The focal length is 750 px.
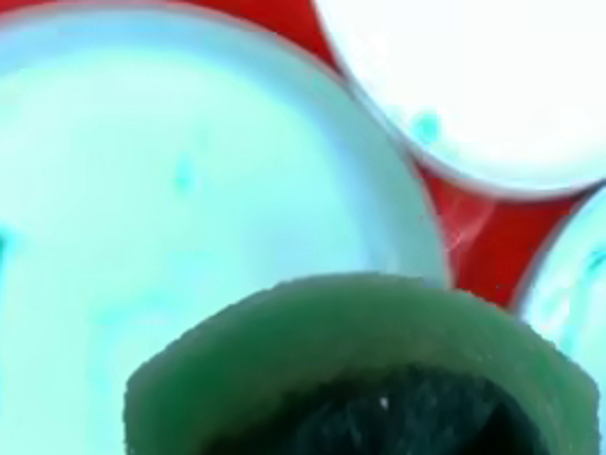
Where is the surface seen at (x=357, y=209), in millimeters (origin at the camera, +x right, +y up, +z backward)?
(19, 6, -244)

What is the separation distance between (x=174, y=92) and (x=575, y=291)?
17.1 cm

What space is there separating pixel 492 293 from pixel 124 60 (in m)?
0.151

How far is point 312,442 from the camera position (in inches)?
2.52

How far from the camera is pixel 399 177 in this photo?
0.240 m

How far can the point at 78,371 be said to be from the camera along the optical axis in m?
0.219

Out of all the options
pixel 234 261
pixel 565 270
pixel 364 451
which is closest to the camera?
pixel 364 451

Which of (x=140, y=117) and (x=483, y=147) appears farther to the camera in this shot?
(x=483, y=147)

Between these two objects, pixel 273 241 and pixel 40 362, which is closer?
pixel 40 362

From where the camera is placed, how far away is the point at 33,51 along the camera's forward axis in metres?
0.208

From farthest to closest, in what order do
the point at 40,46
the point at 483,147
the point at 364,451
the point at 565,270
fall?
the point at 565,270 > the point at 483,147 > the point at 40,46 > the point at 364,451

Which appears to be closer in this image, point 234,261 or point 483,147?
point 234,261

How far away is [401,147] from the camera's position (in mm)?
243

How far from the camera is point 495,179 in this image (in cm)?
25.5

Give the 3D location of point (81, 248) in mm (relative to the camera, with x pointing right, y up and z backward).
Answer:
(-61, -6, -217)

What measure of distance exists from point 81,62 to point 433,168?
0.117 meters

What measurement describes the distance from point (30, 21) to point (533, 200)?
0.585ft

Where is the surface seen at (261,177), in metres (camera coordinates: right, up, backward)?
(-0.012, 0.015, -0.235)

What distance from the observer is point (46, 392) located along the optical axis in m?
0.216

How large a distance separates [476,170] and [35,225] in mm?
140

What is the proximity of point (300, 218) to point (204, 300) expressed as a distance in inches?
1.57

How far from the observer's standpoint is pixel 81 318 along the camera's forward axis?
0.219 meters

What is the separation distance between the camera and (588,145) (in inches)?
10.53
